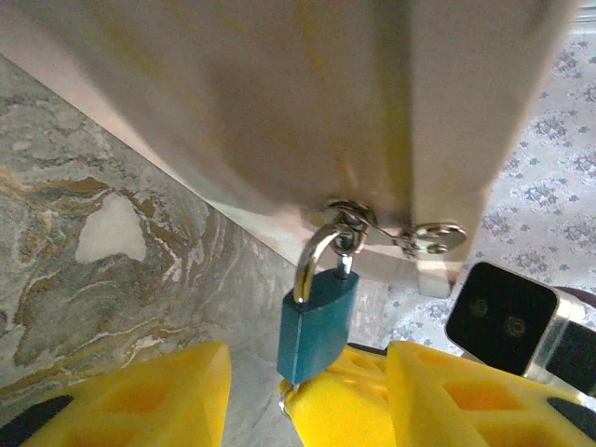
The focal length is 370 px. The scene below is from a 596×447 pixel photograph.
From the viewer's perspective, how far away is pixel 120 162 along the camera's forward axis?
92 millimetres

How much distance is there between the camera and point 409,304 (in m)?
0.687

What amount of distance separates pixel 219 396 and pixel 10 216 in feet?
0.188

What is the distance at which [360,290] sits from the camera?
16.16 inches

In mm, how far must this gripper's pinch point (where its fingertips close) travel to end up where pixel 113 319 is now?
53

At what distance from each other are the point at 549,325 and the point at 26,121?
17.8 cm

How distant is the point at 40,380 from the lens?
80mm

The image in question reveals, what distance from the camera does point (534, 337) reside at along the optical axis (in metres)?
0.145

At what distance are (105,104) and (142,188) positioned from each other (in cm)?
2.7

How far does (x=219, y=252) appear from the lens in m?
0.139

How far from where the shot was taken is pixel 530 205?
0.628m

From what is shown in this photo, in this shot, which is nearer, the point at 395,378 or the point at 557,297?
the point at 395,378

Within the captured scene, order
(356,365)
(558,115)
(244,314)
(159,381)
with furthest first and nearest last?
(558,115)
(244,314)
(356,365)
(159,381)

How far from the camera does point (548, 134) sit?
62.3 cm

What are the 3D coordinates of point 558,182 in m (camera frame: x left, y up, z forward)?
(-0.435, 0.071, 0.615)

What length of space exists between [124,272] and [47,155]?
0.036 meters

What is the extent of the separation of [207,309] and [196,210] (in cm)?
3.9

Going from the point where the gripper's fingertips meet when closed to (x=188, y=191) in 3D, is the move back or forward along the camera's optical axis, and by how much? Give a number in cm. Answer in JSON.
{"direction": "forward", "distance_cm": 2.5}

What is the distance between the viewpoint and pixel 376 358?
0.462 feet

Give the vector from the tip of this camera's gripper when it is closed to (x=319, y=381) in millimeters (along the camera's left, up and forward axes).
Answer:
(-4, -11, 14)

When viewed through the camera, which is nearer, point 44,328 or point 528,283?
point 44,328

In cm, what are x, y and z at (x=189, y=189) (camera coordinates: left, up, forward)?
(3.7, 1.1, 11.8)

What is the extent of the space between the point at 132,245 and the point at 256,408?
0.429 feet

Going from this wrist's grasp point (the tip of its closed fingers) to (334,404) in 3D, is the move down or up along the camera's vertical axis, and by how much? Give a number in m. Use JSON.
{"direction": "down", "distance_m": 0.017}

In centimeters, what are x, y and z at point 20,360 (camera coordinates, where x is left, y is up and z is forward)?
(5.9, -2.9, 7.6)

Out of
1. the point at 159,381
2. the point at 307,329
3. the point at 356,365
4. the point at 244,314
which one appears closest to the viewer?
the point at 159,381
